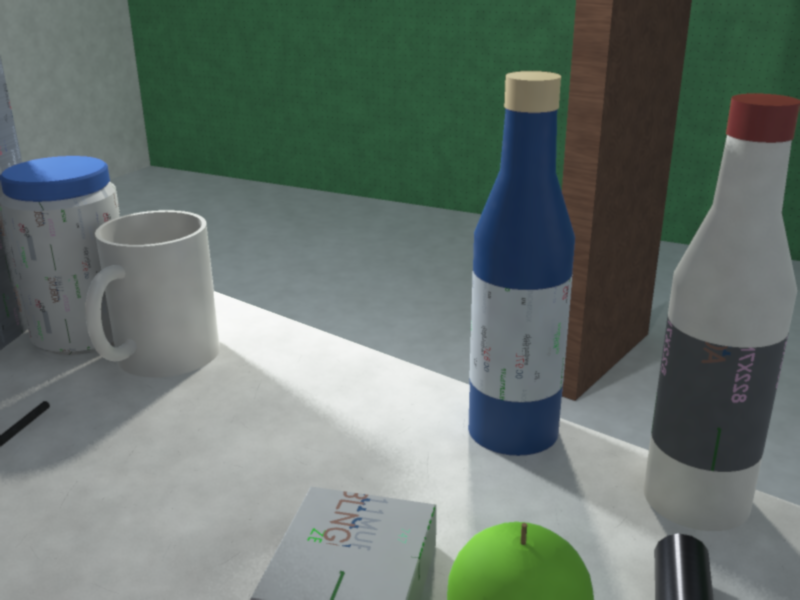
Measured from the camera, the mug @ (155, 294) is 58.8 cm away.
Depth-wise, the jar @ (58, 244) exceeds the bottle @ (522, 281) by 13.5 cm.
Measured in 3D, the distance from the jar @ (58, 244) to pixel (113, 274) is 6.7 cm.
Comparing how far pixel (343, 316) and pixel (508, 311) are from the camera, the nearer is pixel (508, 311).
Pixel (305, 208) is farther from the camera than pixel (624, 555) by 353.3 cm.
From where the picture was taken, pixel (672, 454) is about 44.8 cm away.
